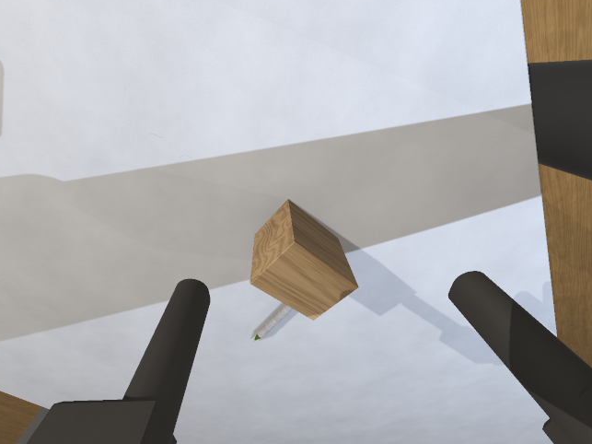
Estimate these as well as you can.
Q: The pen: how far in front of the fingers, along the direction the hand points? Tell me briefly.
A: 122 mm more.
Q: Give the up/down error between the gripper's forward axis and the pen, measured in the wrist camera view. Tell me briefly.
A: Go 163 mm down.
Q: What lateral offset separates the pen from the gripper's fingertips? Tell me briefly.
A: Maybe 24 mm to the left.
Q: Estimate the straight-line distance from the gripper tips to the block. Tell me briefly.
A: approx 68 mm
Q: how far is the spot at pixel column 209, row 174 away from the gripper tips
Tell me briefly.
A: Looks like 145 mm.
